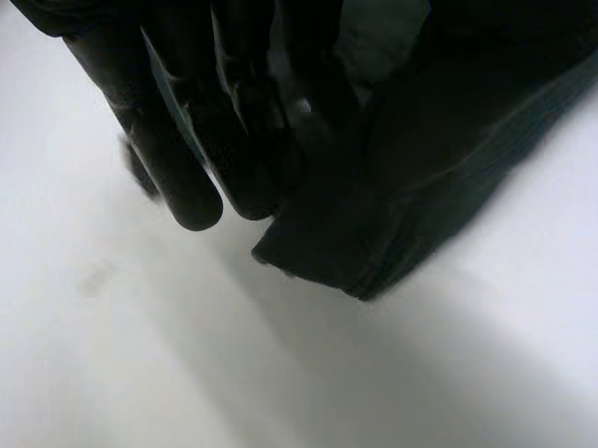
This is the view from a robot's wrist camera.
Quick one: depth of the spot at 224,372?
Approximately 204 millimetres
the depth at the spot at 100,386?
Approximately 226 millimetres
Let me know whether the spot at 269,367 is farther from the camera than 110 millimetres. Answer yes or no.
Yes
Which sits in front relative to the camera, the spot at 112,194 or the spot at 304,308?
The spot at 304,308
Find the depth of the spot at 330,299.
Approximately 196 millimetres
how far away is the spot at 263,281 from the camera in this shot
Approximately 214 millimetres
